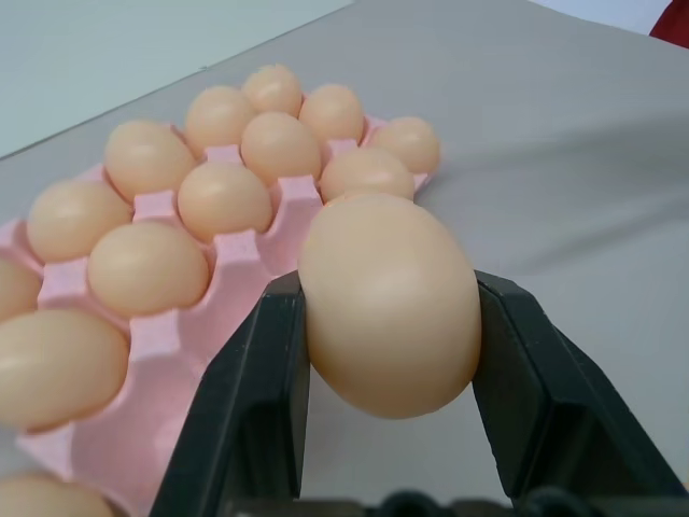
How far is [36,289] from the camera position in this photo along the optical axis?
0.158 m

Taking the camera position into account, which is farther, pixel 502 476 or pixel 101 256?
pixel 101 256

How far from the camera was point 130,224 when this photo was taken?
0.167 meters

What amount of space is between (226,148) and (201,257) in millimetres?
75

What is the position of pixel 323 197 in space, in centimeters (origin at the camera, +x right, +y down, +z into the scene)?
(-1.1, -3.1, 20.7)

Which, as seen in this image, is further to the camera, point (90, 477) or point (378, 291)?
point (90, 477)

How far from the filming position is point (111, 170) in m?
0.192

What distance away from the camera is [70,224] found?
6.41 inches

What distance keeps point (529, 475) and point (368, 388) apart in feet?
0.099

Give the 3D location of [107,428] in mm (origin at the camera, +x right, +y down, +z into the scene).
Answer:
(-76, 54, 134)

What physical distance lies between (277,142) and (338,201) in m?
0.122

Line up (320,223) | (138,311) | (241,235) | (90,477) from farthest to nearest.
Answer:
(241,235), (138,311), (90,477), (320,223)

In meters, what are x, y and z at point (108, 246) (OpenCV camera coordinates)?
(-0.087, -0.005, 0.154)

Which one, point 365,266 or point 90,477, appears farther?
point 90,477

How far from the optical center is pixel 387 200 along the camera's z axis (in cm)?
9.3

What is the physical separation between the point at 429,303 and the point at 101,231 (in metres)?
0.145

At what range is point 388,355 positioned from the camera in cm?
7.6

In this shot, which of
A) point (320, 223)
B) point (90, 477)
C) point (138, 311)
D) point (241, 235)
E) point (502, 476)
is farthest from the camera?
point (241, 235)

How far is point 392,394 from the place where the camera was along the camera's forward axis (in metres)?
0.079

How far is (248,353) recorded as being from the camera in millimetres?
67

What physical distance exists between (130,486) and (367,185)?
147 mm

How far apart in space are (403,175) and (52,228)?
0.493 feet

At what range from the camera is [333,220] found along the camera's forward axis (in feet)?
0.296
